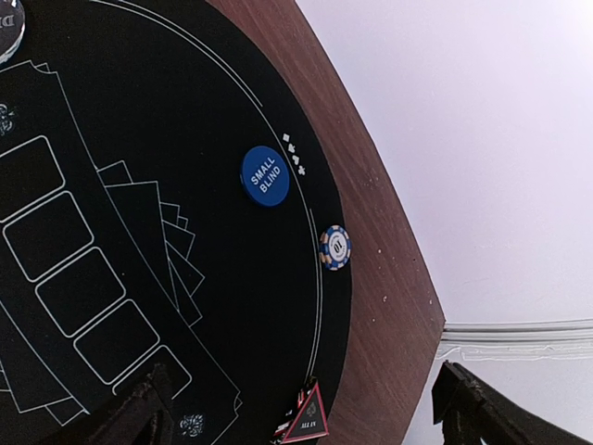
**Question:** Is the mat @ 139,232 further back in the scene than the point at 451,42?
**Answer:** no

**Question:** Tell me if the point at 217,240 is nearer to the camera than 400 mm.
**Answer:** yes

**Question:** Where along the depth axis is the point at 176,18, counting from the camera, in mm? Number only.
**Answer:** 198

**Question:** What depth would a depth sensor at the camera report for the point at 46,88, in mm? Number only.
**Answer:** 130

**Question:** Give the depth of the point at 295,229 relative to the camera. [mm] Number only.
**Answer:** 266

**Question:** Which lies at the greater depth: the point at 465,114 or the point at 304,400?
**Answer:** point at 465,114

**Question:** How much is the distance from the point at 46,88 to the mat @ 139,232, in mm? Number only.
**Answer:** 106

